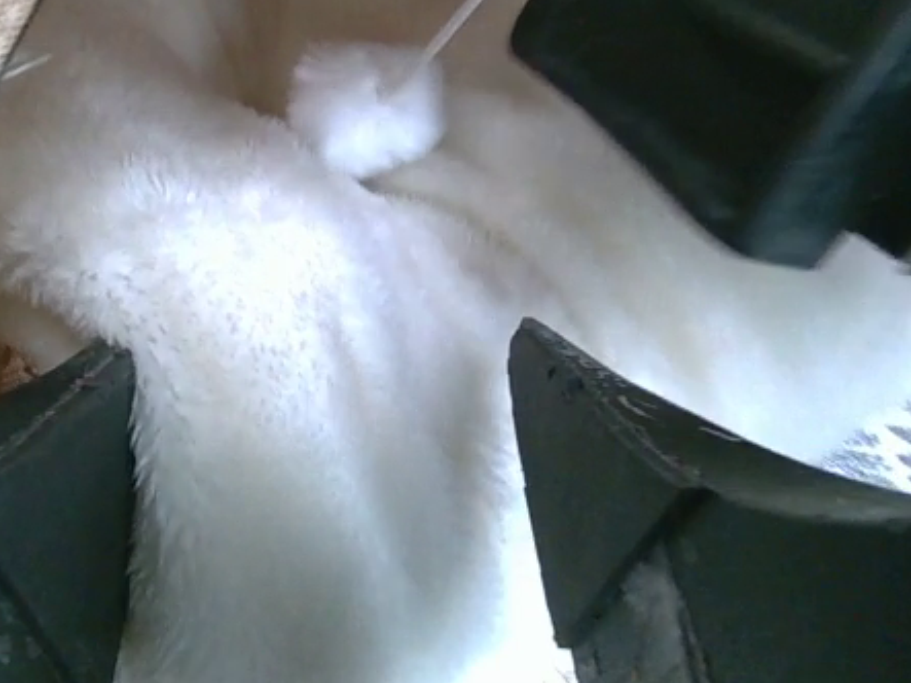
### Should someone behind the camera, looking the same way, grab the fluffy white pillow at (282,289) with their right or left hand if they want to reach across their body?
right

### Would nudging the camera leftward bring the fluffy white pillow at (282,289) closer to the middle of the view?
yes

